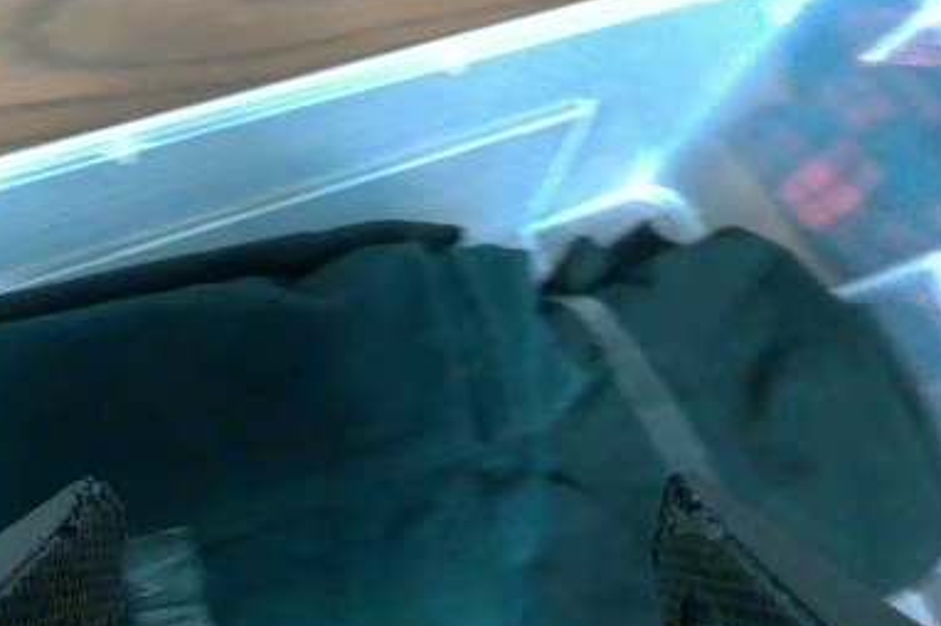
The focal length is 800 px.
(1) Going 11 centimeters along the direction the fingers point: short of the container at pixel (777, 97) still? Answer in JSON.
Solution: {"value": true}
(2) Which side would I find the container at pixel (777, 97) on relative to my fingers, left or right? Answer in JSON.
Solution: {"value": "right"}
